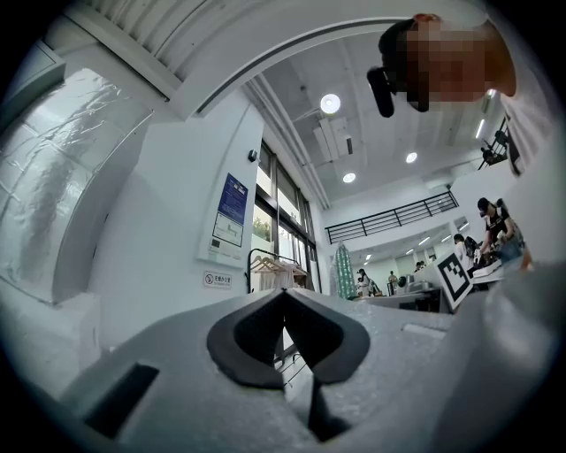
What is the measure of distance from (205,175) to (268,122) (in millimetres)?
2810

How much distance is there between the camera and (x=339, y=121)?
3.293 m

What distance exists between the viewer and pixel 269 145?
3.360 meters

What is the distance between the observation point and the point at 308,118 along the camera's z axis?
11.432 ft

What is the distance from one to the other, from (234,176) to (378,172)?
675.0 centimetres

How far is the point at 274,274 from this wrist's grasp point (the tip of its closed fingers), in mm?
1382

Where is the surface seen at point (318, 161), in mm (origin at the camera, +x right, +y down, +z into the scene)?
(1407, -2469, 4866)

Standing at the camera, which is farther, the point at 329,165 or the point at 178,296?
the point at 329,165

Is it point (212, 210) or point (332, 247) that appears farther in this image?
point (332, 247)

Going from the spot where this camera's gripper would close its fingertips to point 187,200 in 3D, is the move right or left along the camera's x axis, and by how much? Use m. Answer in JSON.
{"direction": "left", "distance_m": 0.664}

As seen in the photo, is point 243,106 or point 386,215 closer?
point 243,106

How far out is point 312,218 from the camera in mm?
5437

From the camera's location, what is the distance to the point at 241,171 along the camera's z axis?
55.74 inches

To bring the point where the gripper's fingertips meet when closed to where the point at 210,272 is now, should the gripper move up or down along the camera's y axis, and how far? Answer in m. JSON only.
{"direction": "down", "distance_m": 0.284}

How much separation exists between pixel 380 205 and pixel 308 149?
401.5 cm

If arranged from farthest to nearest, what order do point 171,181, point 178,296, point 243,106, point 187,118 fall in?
point 243,106
point 187,118
point 171,181
point 178,296

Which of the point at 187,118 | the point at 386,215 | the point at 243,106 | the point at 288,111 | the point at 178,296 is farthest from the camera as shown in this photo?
the point at 386,215

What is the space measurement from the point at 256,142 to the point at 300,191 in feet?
11.032

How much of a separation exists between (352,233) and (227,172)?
5691mm

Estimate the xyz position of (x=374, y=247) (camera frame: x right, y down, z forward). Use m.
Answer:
(3.863, 0.973, 4.957)

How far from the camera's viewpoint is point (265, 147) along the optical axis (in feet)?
10.971

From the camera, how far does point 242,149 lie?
1.538 meters

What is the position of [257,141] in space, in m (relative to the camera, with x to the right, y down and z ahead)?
(-0.422, -1.401, 2.017)

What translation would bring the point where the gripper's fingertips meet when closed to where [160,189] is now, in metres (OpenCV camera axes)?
(-0.751, -0.263, 0.519)

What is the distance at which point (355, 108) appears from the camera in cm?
317.7

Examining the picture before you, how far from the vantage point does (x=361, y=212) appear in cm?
554.1

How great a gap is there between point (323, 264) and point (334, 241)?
5.512 feet
